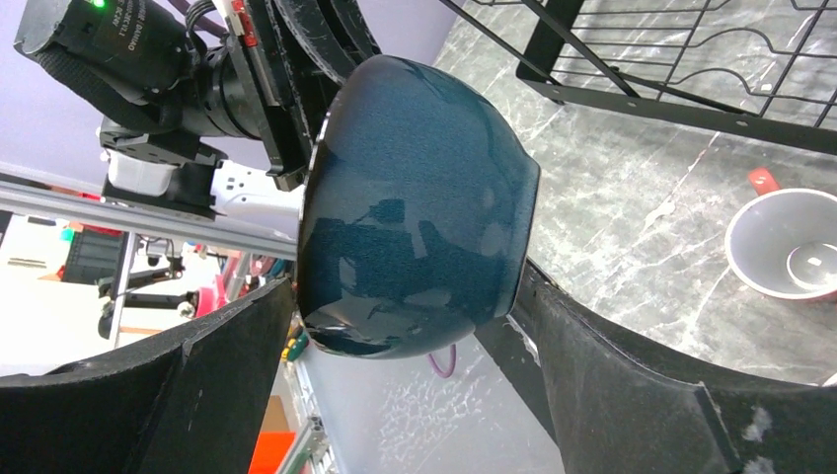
Taking max over x of the image's centre point and the mug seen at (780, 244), which would be picked, the centre or the object?
Answer:
the object
Sorting the image centre and the mug by x ascending, which comes first, the object or the centre?
Answer:
the centre
